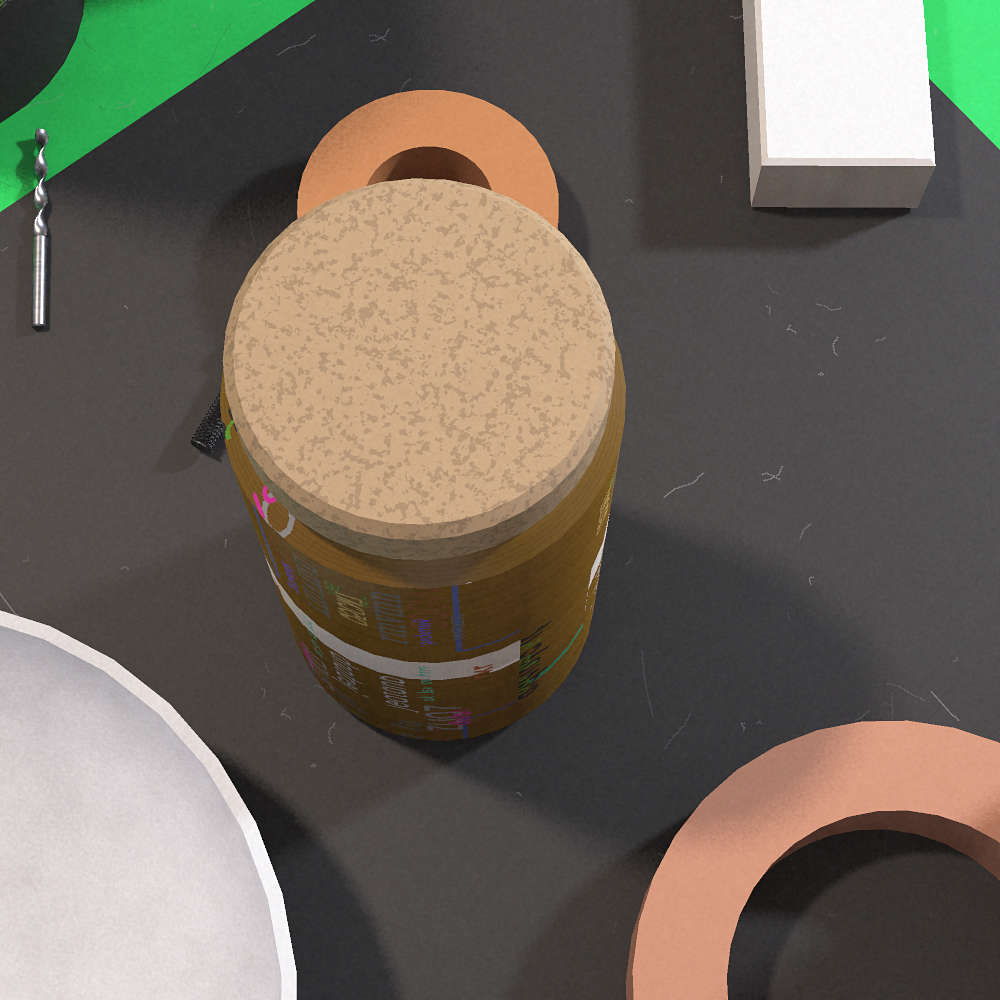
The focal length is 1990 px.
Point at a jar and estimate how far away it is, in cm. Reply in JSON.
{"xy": [427, 449], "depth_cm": 32.7}
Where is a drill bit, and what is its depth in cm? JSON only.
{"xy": [40, 236], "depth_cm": 49.9}
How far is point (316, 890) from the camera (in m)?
0.450
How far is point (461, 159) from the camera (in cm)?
49.2
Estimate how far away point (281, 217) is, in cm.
50.5
